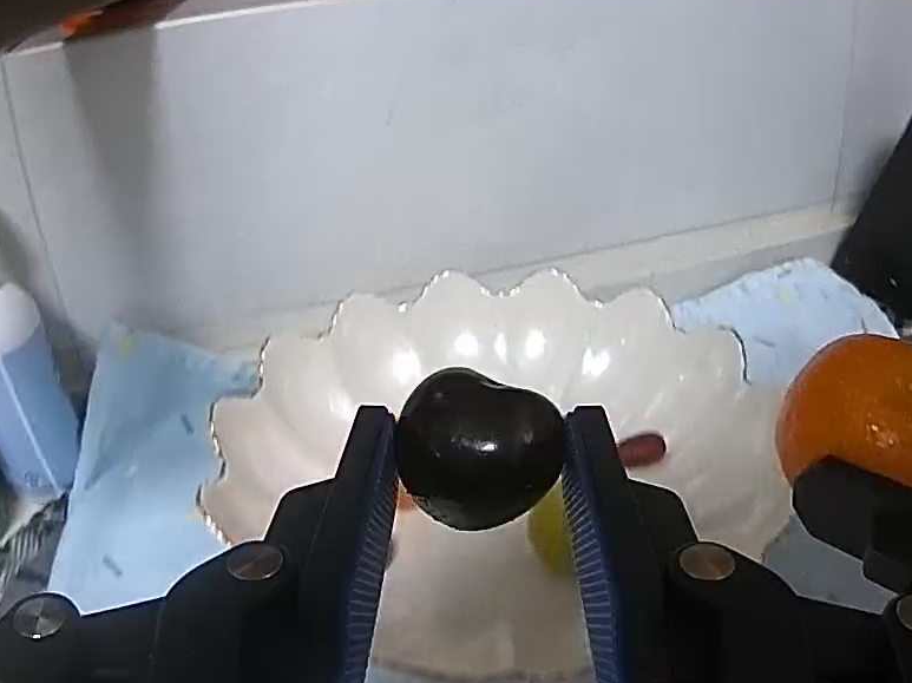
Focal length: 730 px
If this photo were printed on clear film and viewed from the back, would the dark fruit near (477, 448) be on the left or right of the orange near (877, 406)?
right

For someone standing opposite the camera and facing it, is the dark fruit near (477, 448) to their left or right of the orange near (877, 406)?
right

